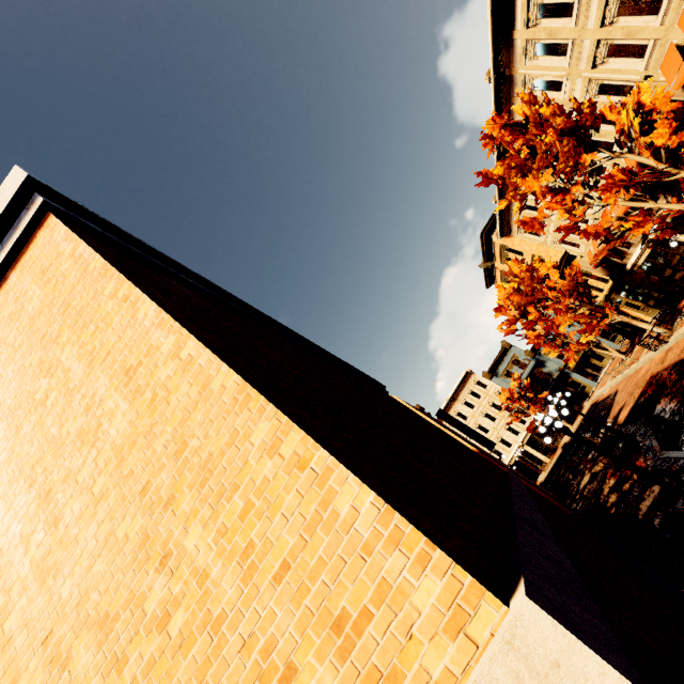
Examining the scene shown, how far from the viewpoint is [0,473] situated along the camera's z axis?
3.05 metres

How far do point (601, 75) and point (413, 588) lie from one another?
2238cm

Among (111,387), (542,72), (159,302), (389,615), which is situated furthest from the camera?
(542,72)

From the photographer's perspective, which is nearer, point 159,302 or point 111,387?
point 111,387

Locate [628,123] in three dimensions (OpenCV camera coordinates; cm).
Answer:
(1054, -803, 1256)

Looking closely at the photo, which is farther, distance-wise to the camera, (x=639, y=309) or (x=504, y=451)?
(x=504, y=451)

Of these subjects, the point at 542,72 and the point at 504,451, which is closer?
the point at 542,72

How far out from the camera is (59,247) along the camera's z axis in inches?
154

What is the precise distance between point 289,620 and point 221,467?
2.83 ft

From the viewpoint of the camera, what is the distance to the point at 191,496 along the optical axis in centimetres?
210

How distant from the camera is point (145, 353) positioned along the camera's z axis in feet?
8.85

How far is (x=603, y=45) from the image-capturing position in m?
14.6

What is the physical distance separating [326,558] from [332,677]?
0.45 meters

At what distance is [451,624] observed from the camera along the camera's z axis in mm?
1380

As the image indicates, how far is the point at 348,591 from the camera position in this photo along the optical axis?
62.0 inches

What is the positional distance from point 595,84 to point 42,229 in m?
22.3

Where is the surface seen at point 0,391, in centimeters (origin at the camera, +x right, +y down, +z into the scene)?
(-349, 51, 349)

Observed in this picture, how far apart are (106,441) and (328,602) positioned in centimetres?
203

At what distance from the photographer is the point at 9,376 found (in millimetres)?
3510

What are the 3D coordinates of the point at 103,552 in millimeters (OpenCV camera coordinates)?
(-1588, 1396, 2273)

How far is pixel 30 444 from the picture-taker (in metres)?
3.00

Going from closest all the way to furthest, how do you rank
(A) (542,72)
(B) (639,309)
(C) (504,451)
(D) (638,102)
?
1. (D) (638,102)
2. (A) (542,72)
3. (B) (639,309)
4. (C) (504,451)

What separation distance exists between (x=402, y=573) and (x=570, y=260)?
3377 cm
